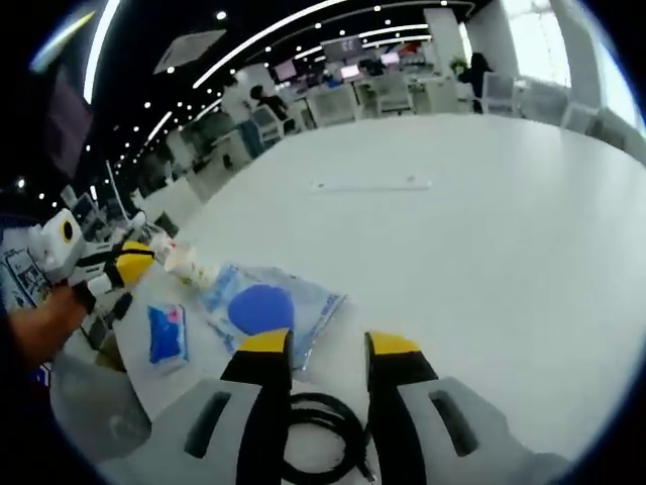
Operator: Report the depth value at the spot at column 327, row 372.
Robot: It's roughly 0.188 metres from the lens.
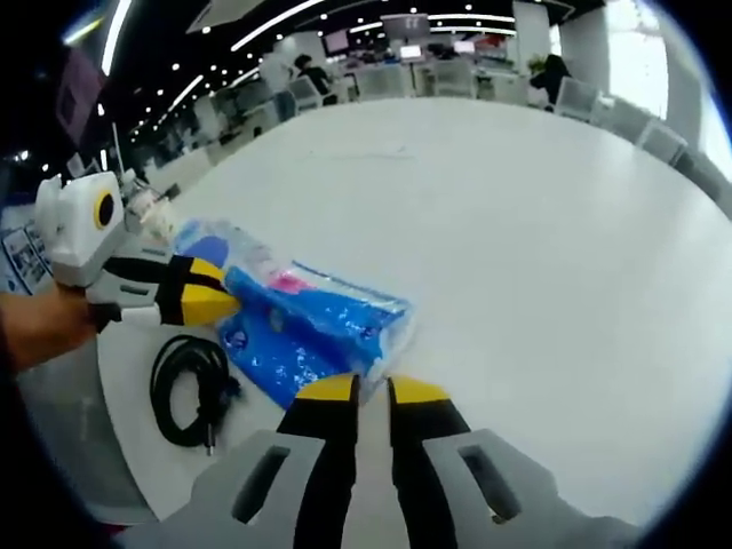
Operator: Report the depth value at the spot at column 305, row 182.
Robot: It's roughly 0.353 metres from the lens.
